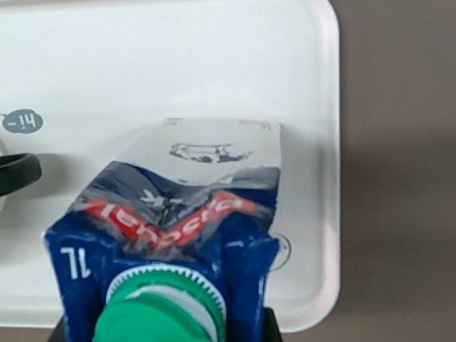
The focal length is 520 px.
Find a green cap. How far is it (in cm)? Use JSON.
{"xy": [158, 338], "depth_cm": 12.3}
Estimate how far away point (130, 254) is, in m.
0.134
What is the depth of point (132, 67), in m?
0.326
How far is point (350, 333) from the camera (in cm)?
33.9
